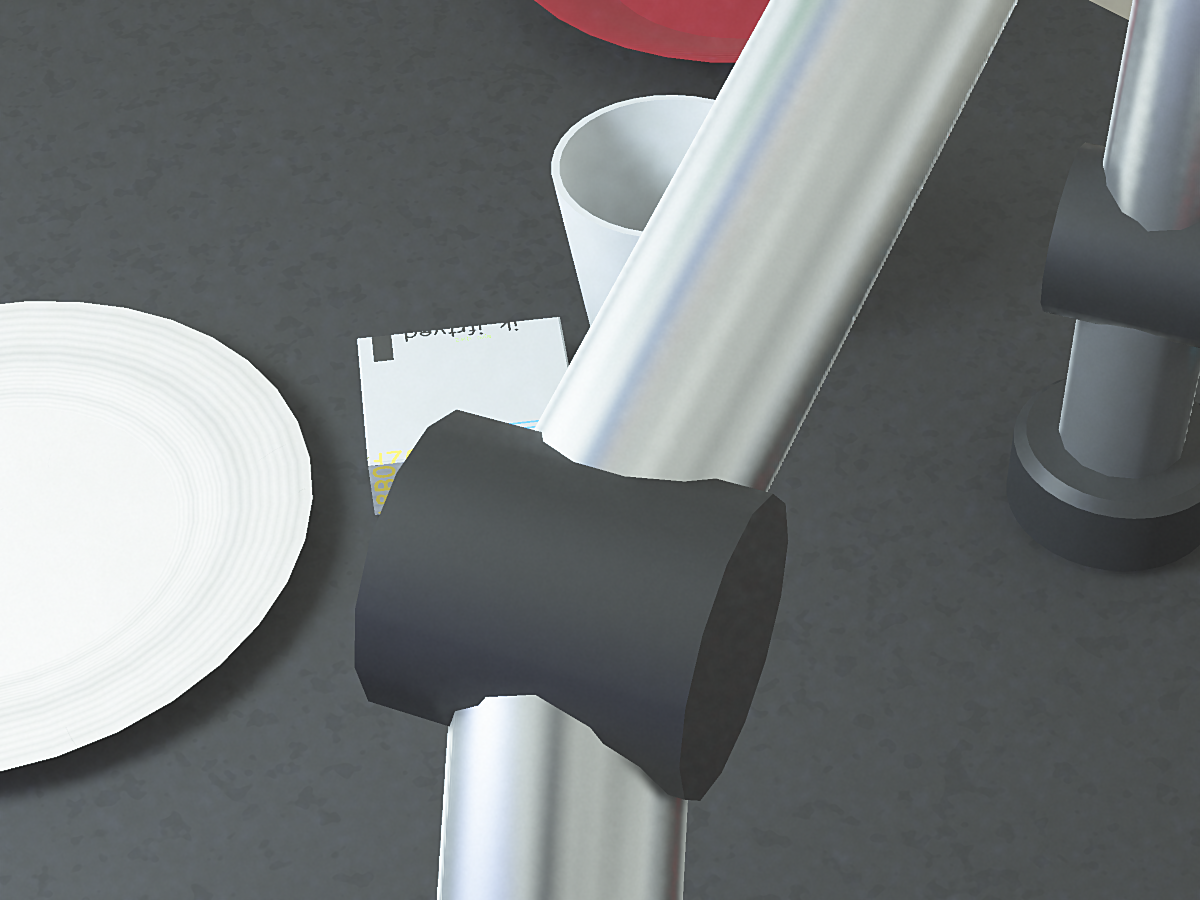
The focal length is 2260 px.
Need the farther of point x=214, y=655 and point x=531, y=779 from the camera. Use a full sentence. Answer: Comparing point x=531, y=779 and point x=214, y=655, the more distant object is point x=214, y=655.
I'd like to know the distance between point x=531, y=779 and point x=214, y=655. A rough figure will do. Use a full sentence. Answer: The estimated distance from point x=214, y=655 to point x=531, y=779 is 16 inches.
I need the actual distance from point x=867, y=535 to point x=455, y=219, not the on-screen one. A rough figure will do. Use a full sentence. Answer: The 3D distance between point x=867, y=535 and point x=455, y=219 comes to 10 inches.
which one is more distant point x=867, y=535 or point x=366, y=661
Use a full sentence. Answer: Of the pair point x=867, y=535 and point x=366, y=661, the one farther out is point x=867, y=535.
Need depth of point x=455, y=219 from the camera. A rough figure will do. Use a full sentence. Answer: Along the camera's viewing axis, point x=455, y=219 is 38 inches out.
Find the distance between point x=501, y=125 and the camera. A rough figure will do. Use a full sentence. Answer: From the viewpoint of this photo, point x=501, y=125 is 40 inches away.
